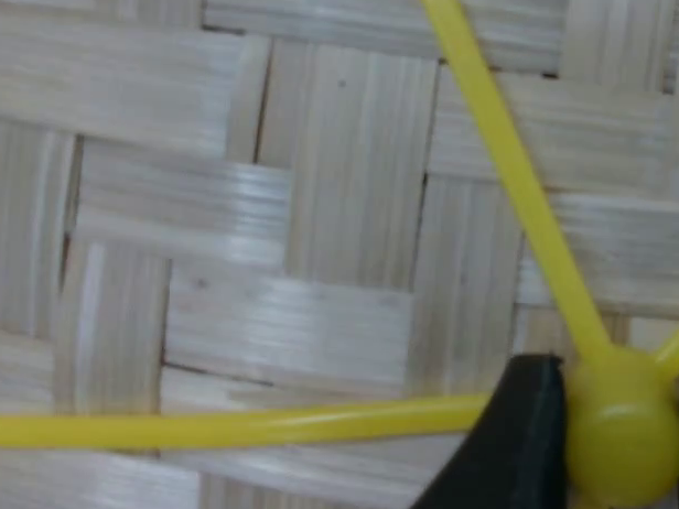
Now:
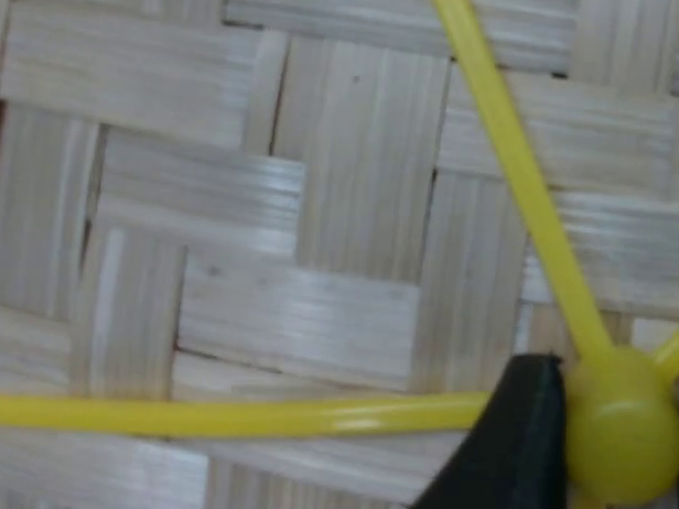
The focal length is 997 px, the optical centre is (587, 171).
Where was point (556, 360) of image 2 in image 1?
on the gripper
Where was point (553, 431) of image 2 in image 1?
on the gripper
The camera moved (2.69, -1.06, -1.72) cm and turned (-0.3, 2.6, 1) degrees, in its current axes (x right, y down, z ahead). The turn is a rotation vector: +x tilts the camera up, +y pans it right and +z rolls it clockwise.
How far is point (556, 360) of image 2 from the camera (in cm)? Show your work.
In image 1: it moves with the camera, so can't triangulate
Depth: about 11.4 cm
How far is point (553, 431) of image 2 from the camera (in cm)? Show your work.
In image 1: it moves with the camera, so can't triangulate
Depth: about 9.8 cm
